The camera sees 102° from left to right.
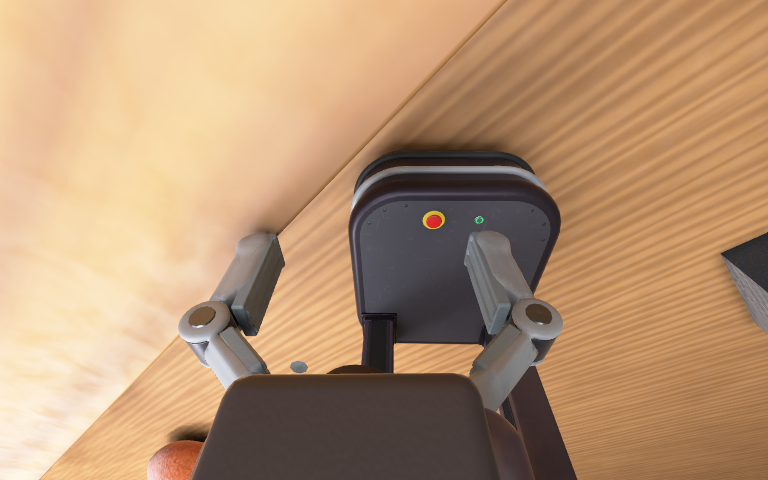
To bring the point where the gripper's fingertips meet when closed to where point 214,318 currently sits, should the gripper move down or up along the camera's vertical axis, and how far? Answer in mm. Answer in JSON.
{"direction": "down", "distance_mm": 19}

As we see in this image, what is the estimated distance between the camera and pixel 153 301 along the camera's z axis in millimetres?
144

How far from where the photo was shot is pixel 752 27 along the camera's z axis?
0.67 meters

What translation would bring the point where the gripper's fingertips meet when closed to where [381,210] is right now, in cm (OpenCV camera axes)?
(-0.2, -6.5, 55.0)

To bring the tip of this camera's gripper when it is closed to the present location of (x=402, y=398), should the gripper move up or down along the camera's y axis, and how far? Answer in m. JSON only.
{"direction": "down", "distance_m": 0.016}

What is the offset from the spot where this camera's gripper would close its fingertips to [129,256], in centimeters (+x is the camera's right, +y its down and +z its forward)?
(-9.8, 0.4, 0.6)

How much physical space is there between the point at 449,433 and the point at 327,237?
3.460ft

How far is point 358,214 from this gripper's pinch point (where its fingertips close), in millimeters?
569

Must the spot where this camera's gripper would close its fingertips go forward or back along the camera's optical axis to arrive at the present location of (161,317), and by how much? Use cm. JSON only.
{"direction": "forward", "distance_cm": 3.1}

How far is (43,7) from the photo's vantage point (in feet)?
0.25

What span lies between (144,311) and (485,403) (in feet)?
0.51

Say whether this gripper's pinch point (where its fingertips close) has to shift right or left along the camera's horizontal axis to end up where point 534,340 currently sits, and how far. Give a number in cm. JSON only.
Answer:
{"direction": "right", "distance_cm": 4.4}

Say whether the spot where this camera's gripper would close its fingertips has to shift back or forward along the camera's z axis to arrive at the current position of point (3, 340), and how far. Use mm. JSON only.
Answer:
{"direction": "forward", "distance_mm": 47}

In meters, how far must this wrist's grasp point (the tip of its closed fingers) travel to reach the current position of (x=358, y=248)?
0.62

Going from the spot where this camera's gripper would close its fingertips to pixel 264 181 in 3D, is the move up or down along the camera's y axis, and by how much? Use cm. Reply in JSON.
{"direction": "up", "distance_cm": 2.2}

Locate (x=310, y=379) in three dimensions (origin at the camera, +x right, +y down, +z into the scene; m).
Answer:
(-0.009, 0.017, 0.038)

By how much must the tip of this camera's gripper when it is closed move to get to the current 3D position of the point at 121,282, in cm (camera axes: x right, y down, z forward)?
(-11.0, 1.6, 1.6)

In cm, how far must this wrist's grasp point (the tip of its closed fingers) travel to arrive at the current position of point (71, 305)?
14.7

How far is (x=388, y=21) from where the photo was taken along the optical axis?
0.07 m

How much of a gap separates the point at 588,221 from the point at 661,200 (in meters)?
0.20
